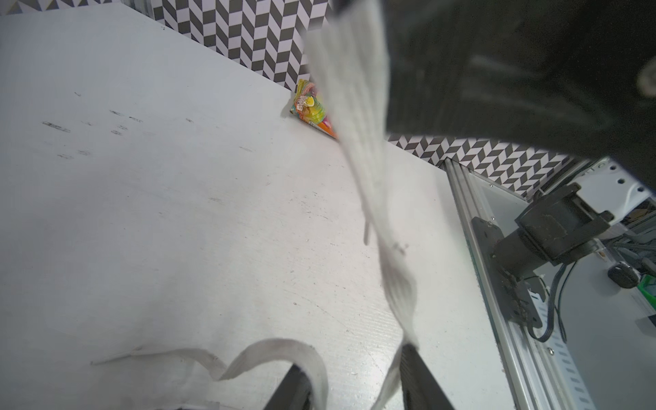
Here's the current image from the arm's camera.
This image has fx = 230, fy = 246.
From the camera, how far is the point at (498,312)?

12.5 in.

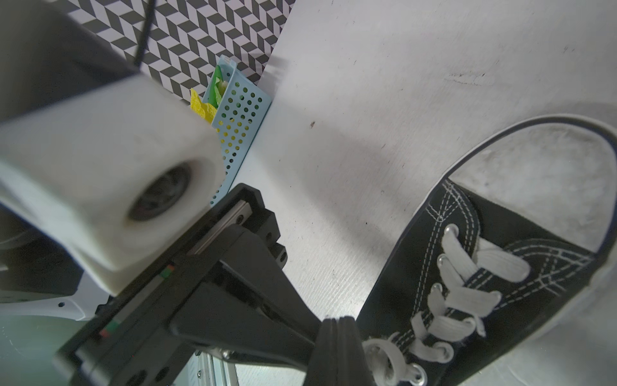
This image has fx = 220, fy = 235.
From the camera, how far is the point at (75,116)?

1.7 in.

